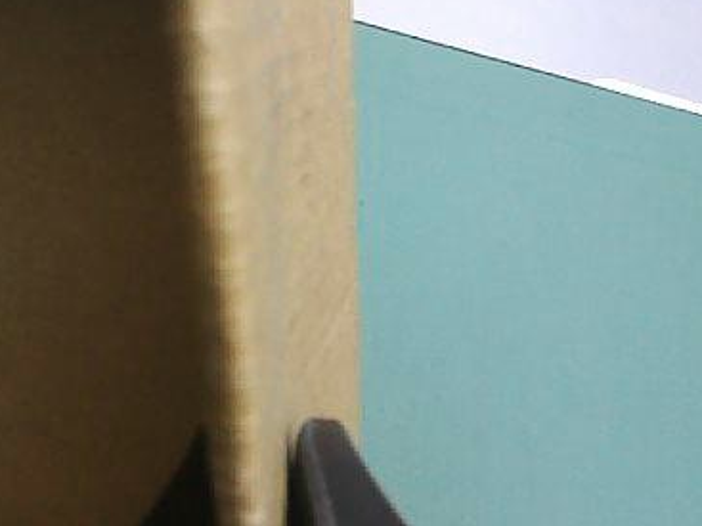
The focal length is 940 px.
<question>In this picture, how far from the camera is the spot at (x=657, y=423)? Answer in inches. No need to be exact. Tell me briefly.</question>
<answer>The spot at (x=657, y=423) sits about 22 inches away.</answer>
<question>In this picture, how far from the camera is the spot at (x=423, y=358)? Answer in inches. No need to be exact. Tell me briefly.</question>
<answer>The spot at (x=423, y=358) sits about 21 inches away.</answer>
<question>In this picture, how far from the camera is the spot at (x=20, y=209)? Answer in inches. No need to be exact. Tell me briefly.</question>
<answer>The spot at (x=20, y=209) sits about 6 inches away.</answer>
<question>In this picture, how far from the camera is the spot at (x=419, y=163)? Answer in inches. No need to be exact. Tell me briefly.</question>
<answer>The spot at (x=419, y=163) sits about 23 inches away.</answer>
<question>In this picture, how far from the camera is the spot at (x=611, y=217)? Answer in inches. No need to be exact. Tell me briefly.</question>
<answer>The spot at (x=611, y=217) sits about 24 inches away.</answer>
